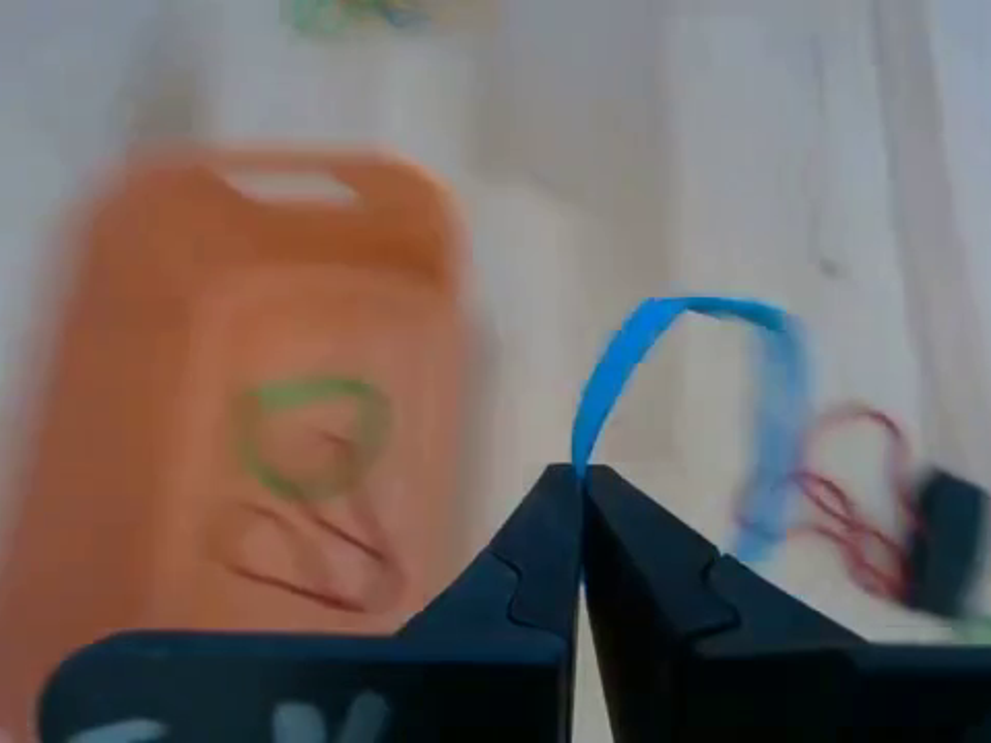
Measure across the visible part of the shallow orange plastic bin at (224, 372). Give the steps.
Real size ~ 15.5 cm
Opposite edges: (29, 434), (459, 466)
Size in pixels = sqrt((459 - 29)**2 + (466 - 434)**2) = 431 px
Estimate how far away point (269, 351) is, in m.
0.299
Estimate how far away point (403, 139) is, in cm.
32.5
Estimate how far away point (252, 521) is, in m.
0.280
